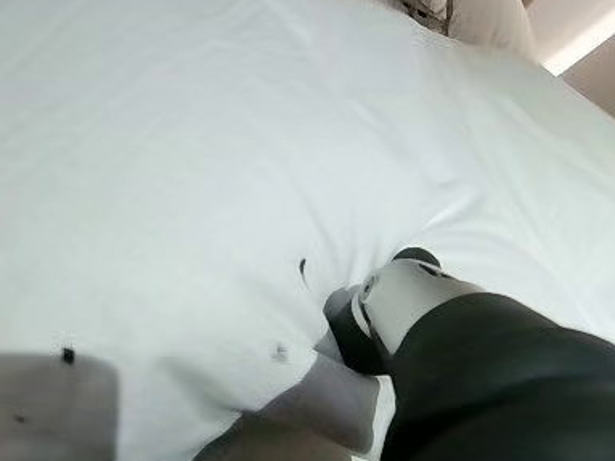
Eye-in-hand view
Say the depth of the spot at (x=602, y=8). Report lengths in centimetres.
223.9 cm, roughly.
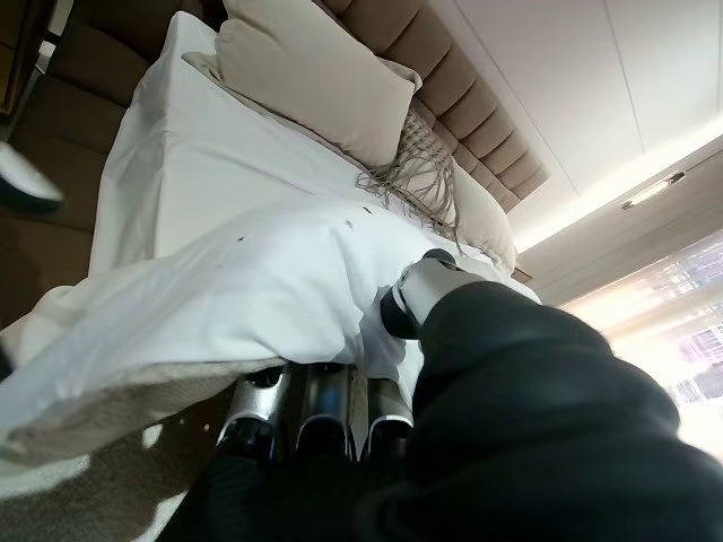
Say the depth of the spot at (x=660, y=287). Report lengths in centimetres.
216.4 cm, roughly.
